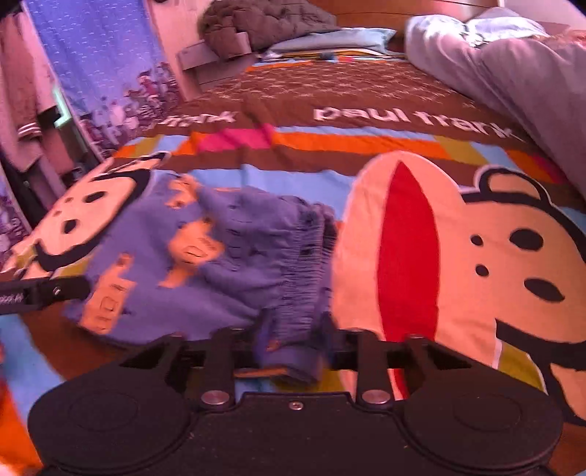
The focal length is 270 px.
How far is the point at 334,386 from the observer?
0.135m

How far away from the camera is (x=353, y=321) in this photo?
18.2cm

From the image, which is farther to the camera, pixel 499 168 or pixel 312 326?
pixel 499 168

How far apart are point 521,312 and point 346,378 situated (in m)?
0.153

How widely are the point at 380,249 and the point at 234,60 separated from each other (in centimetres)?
138.9

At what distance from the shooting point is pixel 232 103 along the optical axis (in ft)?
1.979

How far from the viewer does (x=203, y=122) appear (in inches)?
20.80

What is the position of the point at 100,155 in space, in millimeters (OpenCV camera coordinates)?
(-755, -376, 809)

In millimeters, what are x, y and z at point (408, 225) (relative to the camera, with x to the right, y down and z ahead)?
(106, -26, 244)

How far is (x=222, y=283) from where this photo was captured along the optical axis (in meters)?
0.179

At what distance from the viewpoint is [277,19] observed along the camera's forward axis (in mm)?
1034

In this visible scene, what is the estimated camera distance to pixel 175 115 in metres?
0.595

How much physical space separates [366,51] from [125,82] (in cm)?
110.7

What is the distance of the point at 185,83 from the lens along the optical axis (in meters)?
1.251

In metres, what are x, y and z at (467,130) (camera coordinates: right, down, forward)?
(0.301, -0.215, 0.379)

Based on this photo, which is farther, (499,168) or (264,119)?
(264,119)

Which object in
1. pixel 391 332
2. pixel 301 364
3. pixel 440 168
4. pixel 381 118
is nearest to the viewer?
pixel 301 364

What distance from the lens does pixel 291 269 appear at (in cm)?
16.5

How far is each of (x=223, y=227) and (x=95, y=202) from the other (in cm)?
30.0

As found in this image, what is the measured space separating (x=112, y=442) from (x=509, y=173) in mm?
438

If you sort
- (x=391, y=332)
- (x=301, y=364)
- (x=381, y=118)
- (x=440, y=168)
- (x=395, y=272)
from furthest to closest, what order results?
(x=381, y=118)
(x=440, y=168)
(x=395, y=272)
(x=391, y=332)
(x=301, y=364)

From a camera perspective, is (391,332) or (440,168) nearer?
(391,332)

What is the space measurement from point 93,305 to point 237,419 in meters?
0.193
